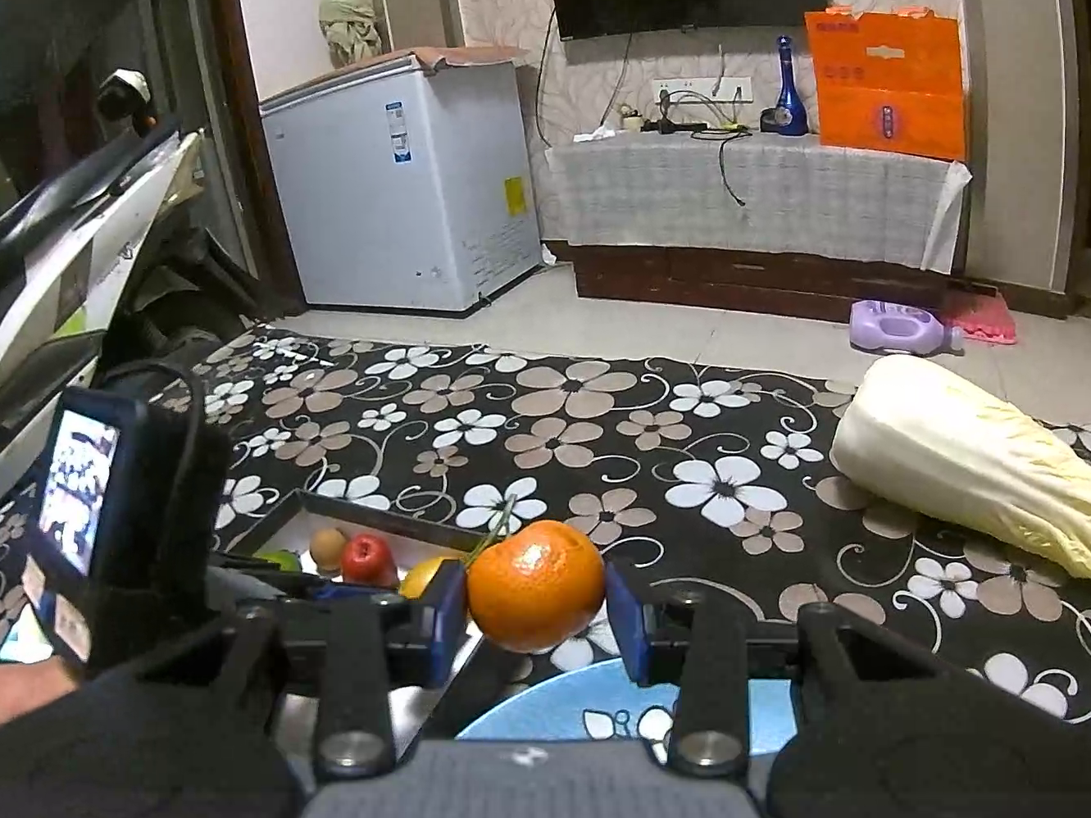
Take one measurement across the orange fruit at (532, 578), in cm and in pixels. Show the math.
Physical size ≈ 2.7 cm
Endpoints: (509, 537), (565, 639)
Size in pixels = sqrt((565 - 509)^2 + (639 - 537)^2) = 116 px
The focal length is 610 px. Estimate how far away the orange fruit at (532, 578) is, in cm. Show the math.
Depth = focal length * physical size / size in pixels = 610 * 2.7 / 116 = 14.2 cm
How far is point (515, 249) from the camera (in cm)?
216.1
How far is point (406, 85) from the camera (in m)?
1.592
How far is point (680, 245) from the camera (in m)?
1.717
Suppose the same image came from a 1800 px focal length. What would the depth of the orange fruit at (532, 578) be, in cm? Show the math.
Depth = focal length * physical size / size in pixels = 1800 * 2.7 / 116 = 41.9 cm
